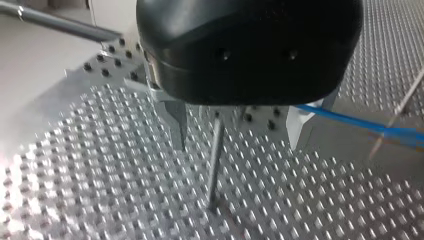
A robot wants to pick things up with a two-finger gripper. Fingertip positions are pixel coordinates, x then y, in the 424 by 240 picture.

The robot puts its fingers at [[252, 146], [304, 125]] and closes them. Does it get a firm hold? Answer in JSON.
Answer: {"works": false, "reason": "misses"}

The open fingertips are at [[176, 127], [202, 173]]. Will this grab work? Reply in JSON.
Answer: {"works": false, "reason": "misses"}

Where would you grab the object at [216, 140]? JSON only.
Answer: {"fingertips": [[205, 120], [234, 163]]}

